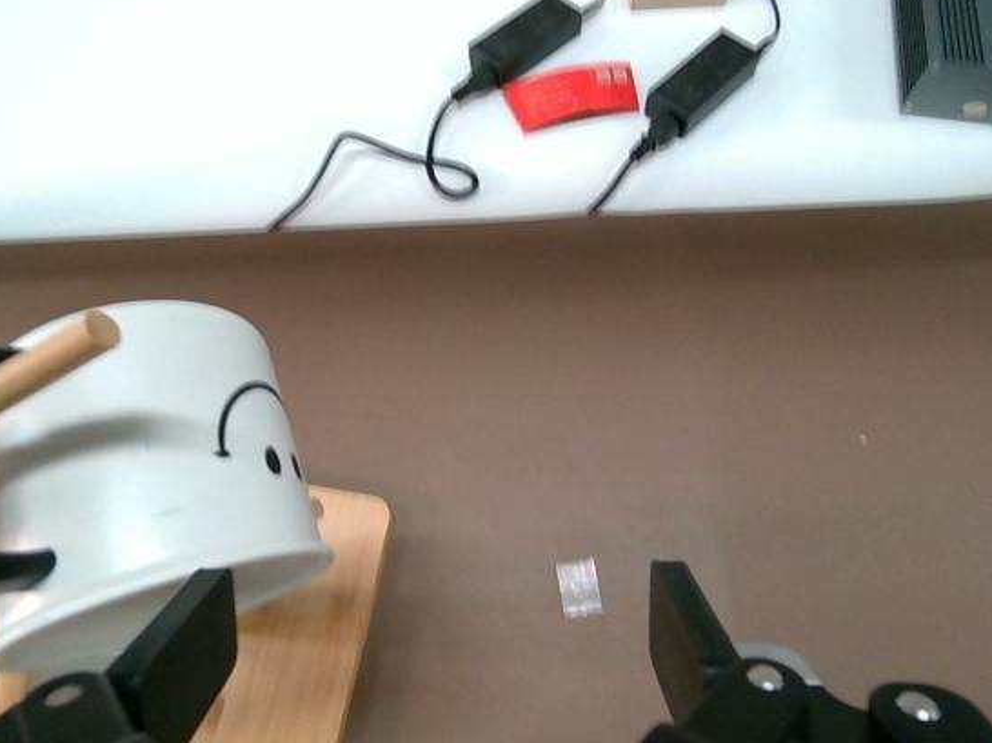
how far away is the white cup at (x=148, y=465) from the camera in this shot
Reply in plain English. I'd say 18.8 cm.
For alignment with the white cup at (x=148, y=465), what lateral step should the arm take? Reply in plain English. Should be 8.2 cm to the left.
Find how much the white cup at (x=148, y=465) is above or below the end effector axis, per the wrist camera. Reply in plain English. Go 1.9 cm up.
